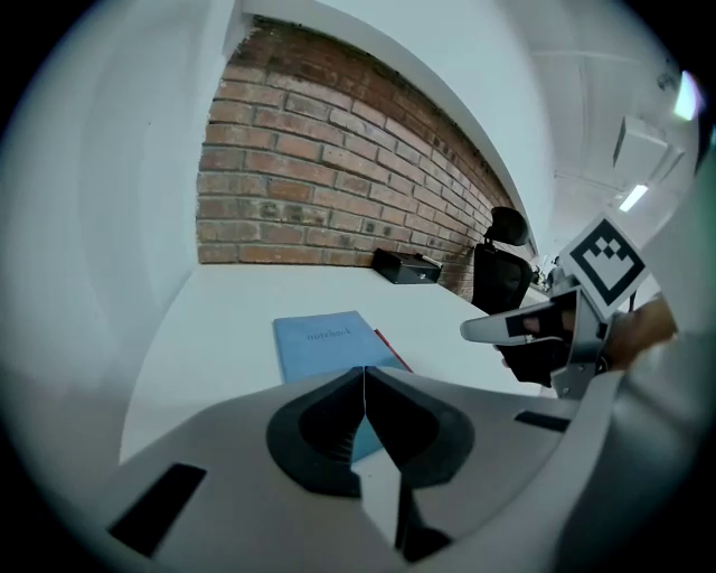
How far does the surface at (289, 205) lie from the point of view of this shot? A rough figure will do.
41 cm
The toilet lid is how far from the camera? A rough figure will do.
I can't tell, because I don't see any toilet lid.
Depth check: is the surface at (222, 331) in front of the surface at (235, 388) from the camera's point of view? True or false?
false
